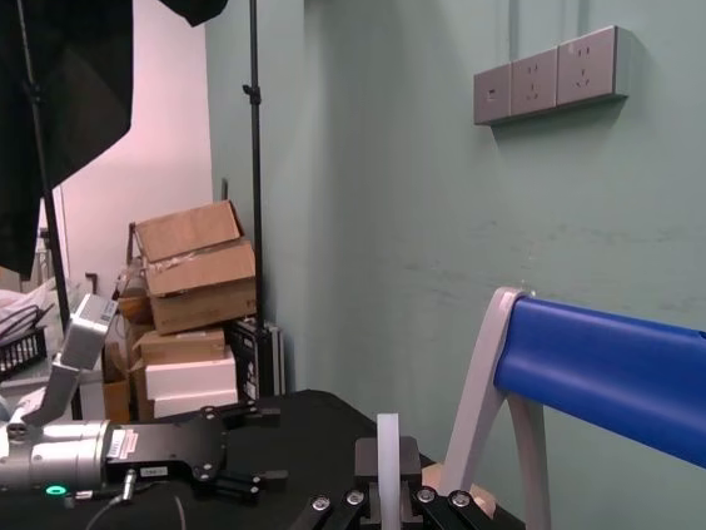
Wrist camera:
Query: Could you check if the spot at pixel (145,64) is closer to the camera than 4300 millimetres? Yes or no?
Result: Yes
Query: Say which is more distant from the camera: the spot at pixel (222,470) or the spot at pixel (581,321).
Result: The spot at pixel (222,470)
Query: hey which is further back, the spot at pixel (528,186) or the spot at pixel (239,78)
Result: The spot at pixel (239,78)
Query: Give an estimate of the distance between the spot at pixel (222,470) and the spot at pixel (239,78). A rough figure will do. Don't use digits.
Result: Two thousand forty-nine millimetres
